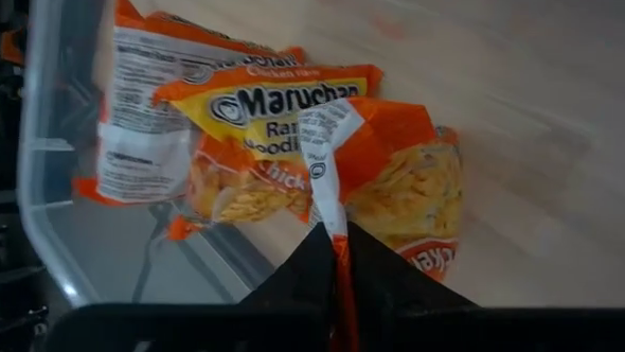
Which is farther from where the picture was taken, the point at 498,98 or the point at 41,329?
the point at 41,329

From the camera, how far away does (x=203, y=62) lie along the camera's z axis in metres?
0.178

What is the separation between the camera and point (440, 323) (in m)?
0.045

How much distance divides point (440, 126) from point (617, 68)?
78mm

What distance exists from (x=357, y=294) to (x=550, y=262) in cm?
14.1

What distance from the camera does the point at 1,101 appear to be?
5.703 feet

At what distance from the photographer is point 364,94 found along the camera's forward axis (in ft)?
0.680

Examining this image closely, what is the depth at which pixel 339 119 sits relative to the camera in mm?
102

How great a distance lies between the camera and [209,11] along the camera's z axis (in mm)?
295

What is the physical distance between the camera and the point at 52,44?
17.0cm

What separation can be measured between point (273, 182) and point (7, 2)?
260.5cm

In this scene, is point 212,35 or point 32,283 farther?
point 32,283

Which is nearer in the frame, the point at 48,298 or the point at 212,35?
the point at 212,35

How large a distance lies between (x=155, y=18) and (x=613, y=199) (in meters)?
0.226

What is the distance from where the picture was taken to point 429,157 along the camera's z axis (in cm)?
12.7

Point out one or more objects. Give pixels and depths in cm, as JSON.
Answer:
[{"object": "orange-yellow Maruchan packet", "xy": [398, 180], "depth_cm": 12.0}]

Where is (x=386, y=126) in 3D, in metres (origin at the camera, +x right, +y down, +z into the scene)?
(0.023, -0.015, 0.108)

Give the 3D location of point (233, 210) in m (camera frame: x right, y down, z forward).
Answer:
(-0.044, 0.019, 0.191)
